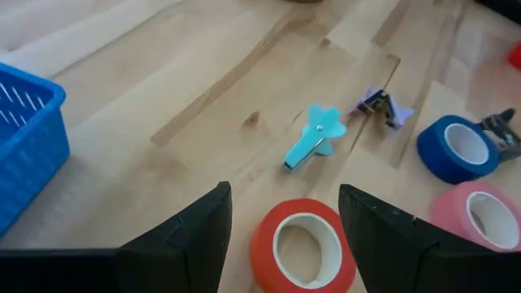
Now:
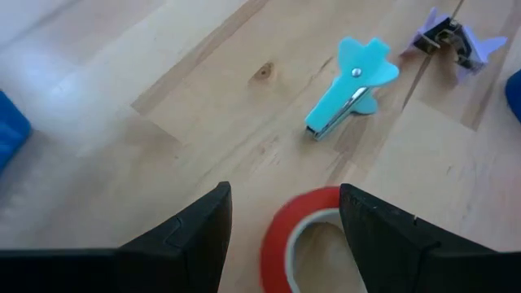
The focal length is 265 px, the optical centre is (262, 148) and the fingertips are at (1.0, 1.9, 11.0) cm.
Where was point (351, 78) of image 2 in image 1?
[316, 131]
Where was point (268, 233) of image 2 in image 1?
[256, 235]
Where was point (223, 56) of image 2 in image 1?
[222, 105]
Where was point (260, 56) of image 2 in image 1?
[249, 106]
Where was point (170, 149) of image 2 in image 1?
[182, 174]
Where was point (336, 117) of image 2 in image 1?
[305, 157]
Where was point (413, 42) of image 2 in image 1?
[357, 106]
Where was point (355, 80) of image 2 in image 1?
[318, 132]
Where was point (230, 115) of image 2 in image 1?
[227, 151]
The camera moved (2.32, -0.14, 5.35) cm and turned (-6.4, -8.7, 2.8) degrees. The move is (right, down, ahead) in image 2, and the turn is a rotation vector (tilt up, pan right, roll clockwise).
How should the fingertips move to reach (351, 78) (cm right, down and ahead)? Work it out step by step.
In image 1: (316, 131)
Lens distortion: small
Without the rotation = (316, 131) rotated by (6.4, 8.7, -2.8) degrees = (359, 96)
Shift in y = 96 − 78 = 18 px
Pixels from centre = 96 − 148 = -52 px
Depth = (focal length × move down − pixels from centre × move ahead) ÷ shift = (265 × (-0.14) − (-52) × 5.35) ÷ 18 = (-37.1 − (-278.2)) ÷ 18 = 241.1 ÷ 18 = 13.4 cm
Right of the camera = (x − centre x) × depth ÷ focal length = (351 − 262) × 13.4 ÷ 265 = 4.5 cm
Down from the camera = (y − centre y) × depth ÷ focal length = (78 − 148) × 13.4 ÷ 265 = -3.5 cm
From the fingertips = (right, down, depth) − fingertips = (4.5, -3.5, 13.4) − (1.0, 1.9, 11.0) = (3.5, -5.4, 2.4) cm
If I closed now, would that point be between the fingertips? no
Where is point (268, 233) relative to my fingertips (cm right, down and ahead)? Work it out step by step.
In image 1: (256, 235)
Lens distortion: small
Without the rotation = (256, 235) rotated by (6.4, 8.7, -2.8) degrees = (300, 203)
Shift in x = 300 − 268 = 32 px
Pixels from centre = 300 − 262 = 38 px
Depth = (focal length × move right − pixels from centre × move ahead) ÷ shift = (265 × 2.32 − 38 × 5.35) ÷ 32 = (614.8 − 203.3) ÷ 32 = 411.5 ÷ 32 = 12.9 cm
Right of the camera = (x − centre x) × depth ÷ focal length = (268 − 262) × 12.9 ÷ 265 = 0.3 cm
Down from the camera = (y − centre y) × depth ÷ focal length = (233 − 148) × 12.9 ÷ 265 = 4.1 cm
From the fingertips = (right, down, depth) − fingertips = (0.3, 4.1, 12.9) − (1.0, 1.9, 11.0) = (-0.7, 2.2, 1.9) cm
If I closed now, would that point be between the fingertips? no
